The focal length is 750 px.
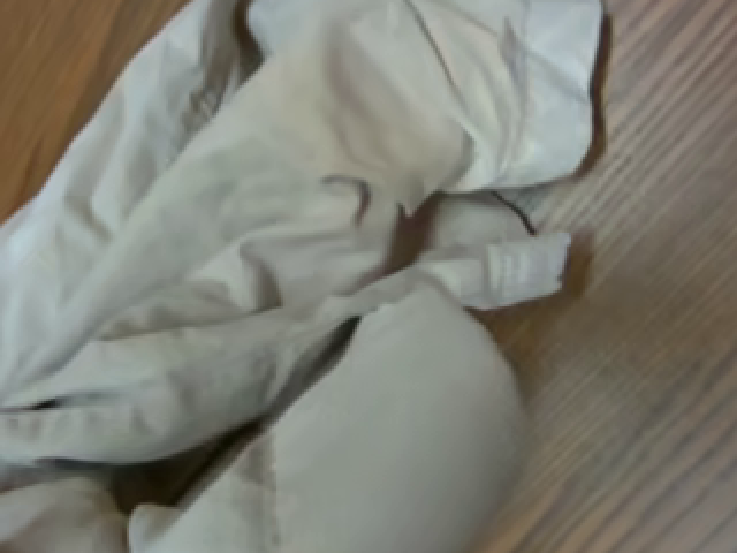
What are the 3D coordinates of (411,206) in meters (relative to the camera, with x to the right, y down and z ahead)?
(0.016, -0.026, 0.285)

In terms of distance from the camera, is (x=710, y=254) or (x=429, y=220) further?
(x=429, y=220)

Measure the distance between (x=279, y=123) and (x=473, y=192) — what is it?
0.255ft

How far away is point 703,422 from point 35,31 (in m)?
0.341

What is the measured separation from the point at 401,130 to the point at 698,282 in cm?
12.0

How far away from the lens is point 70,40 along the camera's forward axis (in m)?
0.353

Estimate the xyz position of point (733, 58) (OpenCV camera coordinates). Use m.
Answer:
(0.122, -0.073, 0.256)

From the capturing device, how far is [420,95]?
0.287 meters

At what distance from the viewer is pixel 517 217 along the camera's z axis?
28.5 centimetres

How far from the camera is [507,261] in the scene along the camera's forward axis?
0.283 m

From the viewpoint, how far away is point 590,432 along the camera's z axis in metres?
0.282

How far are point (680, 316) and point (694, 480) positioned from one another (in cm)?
6.0

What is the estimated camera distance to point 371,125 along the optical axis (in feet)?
0.932

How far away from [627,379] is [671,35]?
0.121m

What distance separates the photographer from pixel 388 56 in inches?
11.33

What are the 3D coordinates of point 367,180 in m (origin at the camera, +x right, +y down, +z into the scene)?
(-0.001, -0.035, 0.279)

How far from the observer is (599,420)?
0.280 m

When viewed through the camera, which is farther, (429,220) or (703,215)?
(429,220)

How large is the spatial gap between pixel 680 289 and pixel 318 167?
0.447ft

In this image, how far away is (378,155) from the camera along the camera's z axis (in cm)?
28.3
